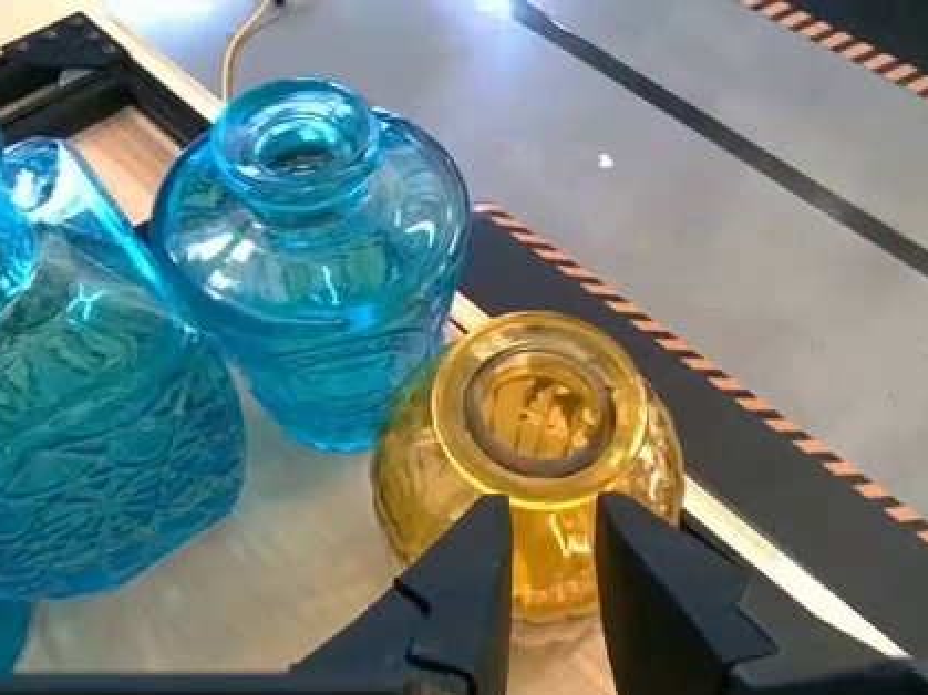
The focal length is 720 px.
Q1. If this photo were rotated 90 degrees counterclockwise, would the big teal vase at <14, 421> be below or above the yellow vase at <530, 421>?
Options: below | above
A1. below

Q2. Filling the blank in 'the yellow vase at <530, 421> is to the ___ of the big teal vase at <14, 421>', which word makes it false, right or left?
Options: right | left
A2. left

